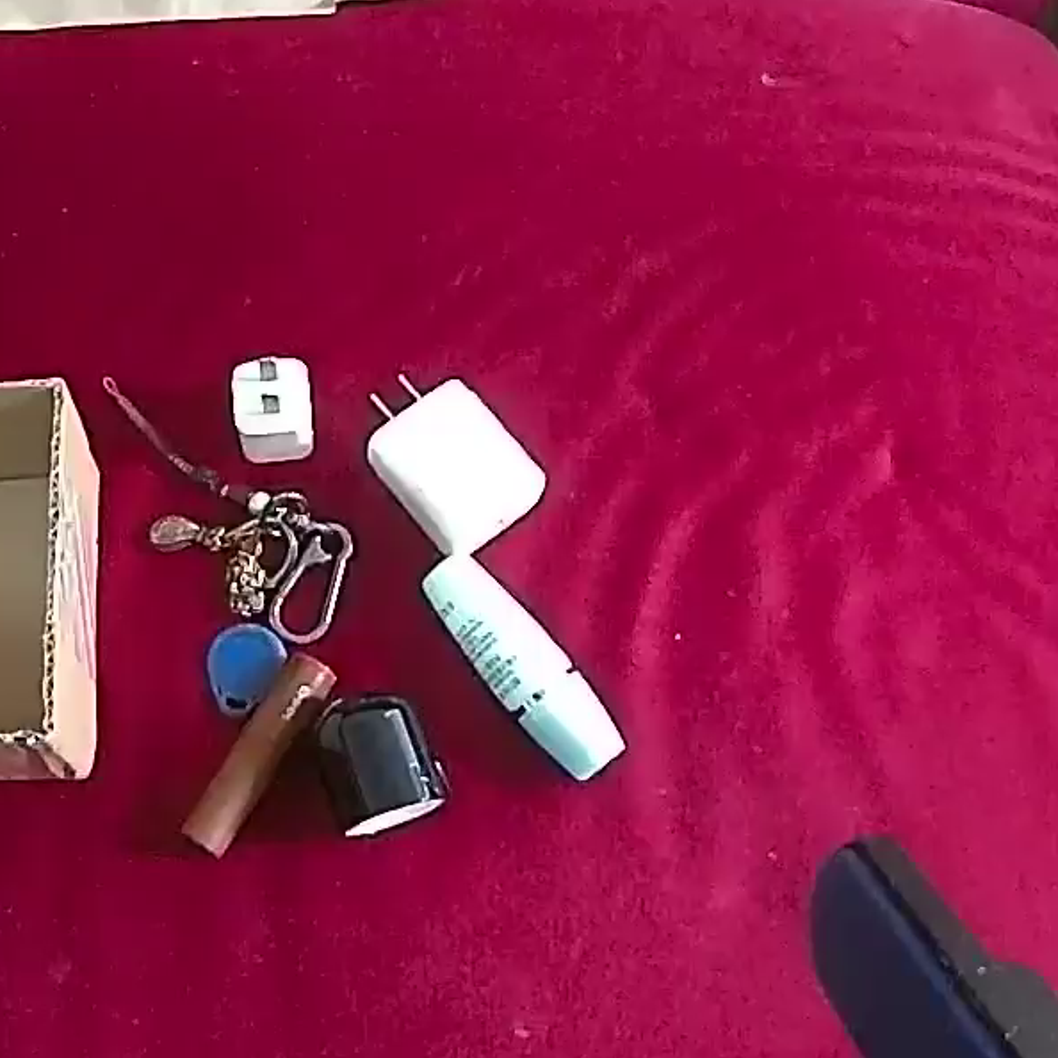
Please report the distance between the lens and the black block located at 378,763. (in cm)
32.8 centimeters.

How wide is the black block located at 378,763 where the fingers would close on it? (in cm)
3.4 centimeters.

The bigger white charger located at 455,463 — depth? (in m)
0.373 meters.

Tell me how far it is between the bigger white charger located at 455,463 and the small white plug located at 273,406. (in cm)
6.5 centimeters.

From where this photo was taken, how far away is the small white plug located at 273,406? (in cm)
37.3 centimeters.

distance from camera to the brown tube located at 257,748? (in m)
0.348 meters.

